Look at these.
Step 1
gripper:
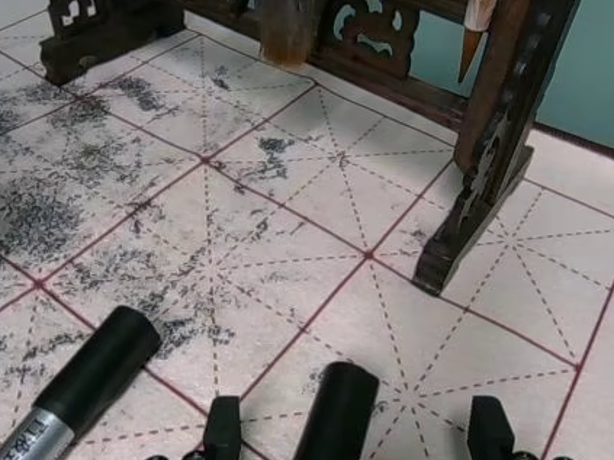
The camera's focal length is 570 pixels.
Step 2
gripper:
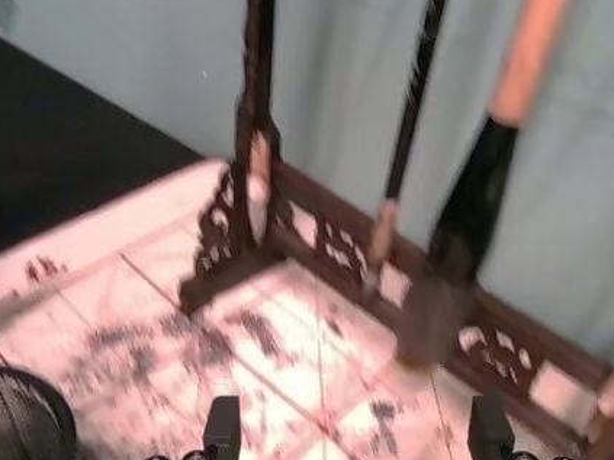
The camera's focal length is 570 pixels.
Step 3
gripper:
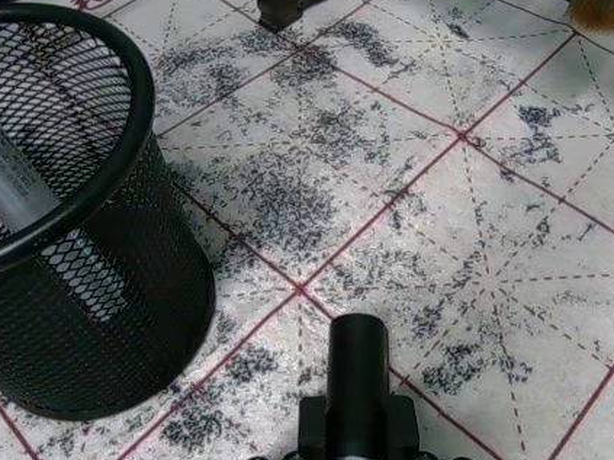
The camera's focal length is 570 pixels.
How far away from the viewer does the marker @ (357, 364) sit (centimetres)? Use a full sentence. The photo places the marker @ (357, 364) at a depth of 16.3 cm.
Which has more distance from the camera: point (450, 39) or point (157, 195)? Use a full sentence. Between point (157, 195) and point (450, 39), the one lying at greater depth is point (450, 39).
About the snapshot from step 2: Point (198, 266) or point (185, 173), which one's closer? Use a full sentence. Of the two, point (185, 173) and point (198, 266), the one nearest the camera is point (198, 266).
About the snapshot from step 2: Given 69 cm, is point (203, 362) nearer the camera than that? yes
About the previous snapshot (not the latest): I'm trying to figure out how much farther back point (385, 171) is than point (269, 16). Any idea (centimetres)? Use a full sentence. The camera's distance to point (385, 171) is greater than its distance to point (269, 16) by 14.1 cm.
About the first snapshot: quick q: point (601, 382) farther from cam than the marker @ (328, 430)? yes
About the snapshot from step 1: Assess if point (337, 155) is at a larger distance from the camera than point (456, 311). yes
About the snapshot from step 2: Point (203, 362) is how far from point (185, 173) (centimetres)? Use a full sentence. The real-world distance between point (185, 173) and point (203, 362) is approximately 19.8 cm.
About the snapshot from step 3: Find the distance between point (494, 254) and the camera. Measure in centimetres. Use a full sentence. The camera sees point (494, 254) at a depth of 21.2 cm.
